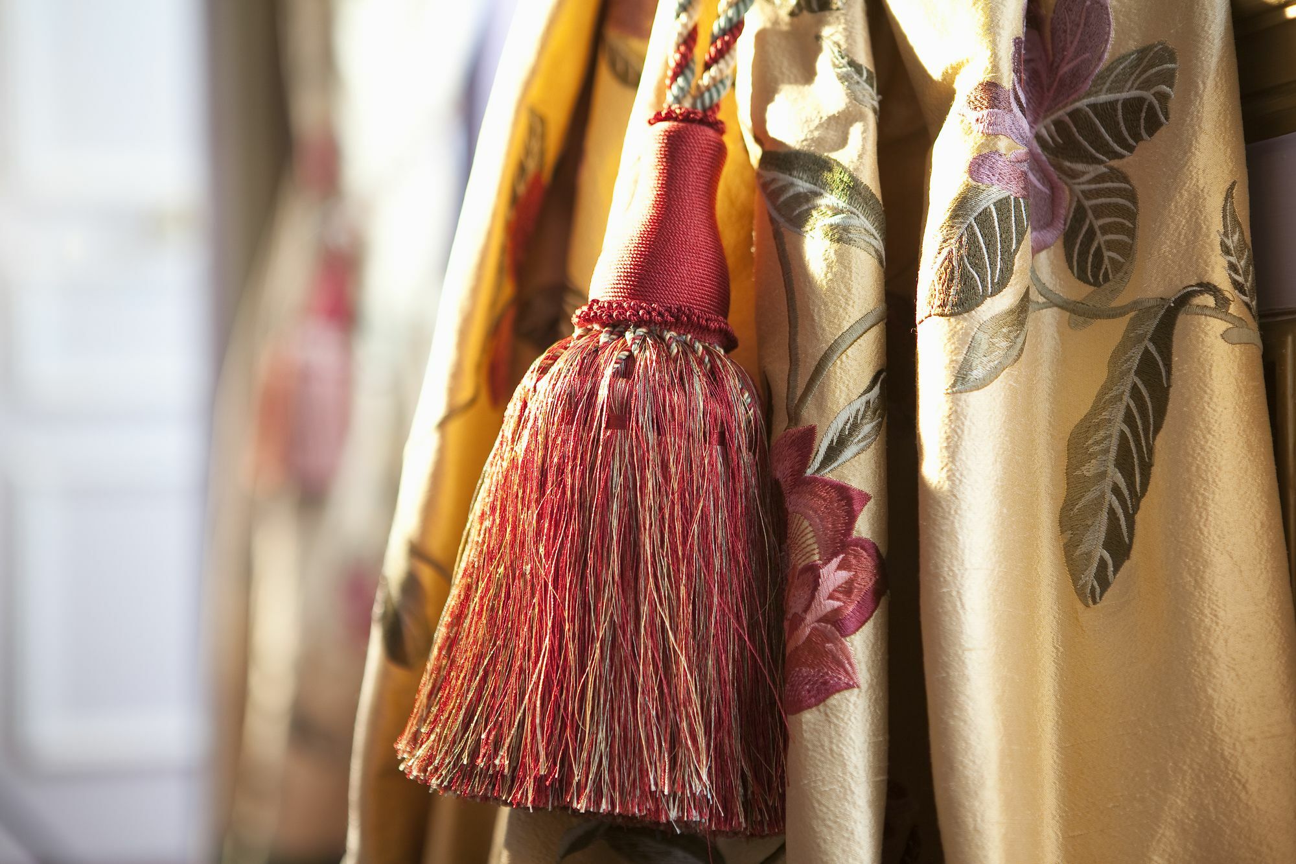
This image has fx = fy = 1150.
Depth to the surface at <1105, 457>, please.
Answer:
Approximately 26.8 cm.
Compute the norm of the vector from the surface at <1105, 457> to the surface at <801, 127>.
Answer:
Approximately 10.7 cm.
distance from camera to the surface at <851, 412>?
Answer:
Approximately 26.4 cm.
Please tell me the depth of the red tassel at <624, 553> as seen from the camera.
Answer:
Approximately 25.2 cm.
Camera distance of the surface at <801, 127>?
Answer:
Approximately 28.3 cm.
Could you tell me how far apart the surface at <851, 412> and the red tassel at <624, 553> really are?
Answer:
Approximately 6.2 cm.
depth from camera for the surface at <568, 721>
Answer:
Approximately 24.6 cm.
